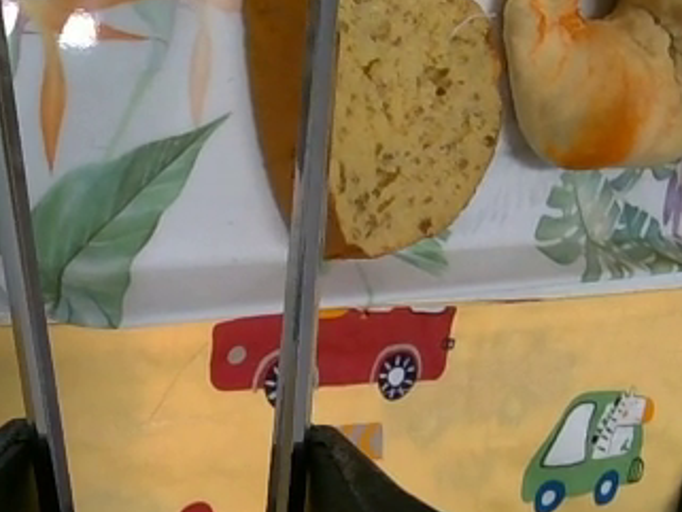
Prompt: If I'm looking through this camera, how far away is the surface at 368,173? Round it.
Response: 24 centimetres.

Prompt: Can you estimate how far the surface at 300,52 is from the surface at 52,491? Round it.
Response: 13 centimetres.

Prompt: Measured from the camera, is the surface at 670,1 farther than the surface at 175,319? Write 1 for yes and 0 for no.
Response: 1

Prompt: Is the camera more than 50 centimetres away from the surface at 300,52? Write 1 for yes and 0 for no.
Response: 0

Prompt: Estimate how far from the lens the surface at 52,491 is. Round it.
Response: 14 centimetres.

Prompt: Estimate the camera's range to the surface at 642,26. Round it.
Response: 29 centimetres.

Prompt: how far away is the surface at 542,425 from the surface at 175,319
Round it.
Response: 19 centimetres.

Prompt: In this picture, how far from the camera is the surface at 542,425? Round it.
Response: 36 centimetres.

